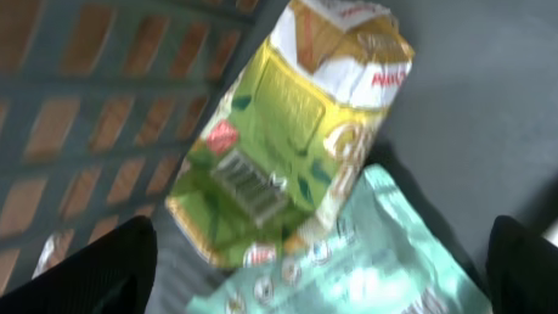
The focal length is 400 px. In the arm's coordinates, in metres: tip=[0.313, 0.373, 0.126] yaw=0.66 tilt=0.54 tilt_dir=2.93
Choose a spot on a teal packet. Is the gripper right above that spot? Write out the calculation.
Teal packet: at (379, 269)
Going straight down, the gripper lands at: (392, 156)
Error right in the image ≈ 0.000 m
Error up in the image ≈ -0.048 m
Image right, in the arm's axes = (cos(yaw), sin(yaw)) = (cos(0.66), sin(0.66)) = (0.790, 0.613)
Image up, in the arm's axes = (-sin(yaw), cos(yaw)) = (-0.613, 0.790)
Move = error right · image right + error up · image up = 0.000 · (0.790, 0.613) + (-0.048) · (-0.613, 0.790) = (0.029, -0.038) m
New position = tip + move = (0.313, 0.373) + (0.029, -0.038) = (0.342, 0.335) m
Length of the move = √(0.029² + (-0.038)²) = 0.048 m
Lined up (within 0.02 m)? 0.048 ≥ 0.02, so no
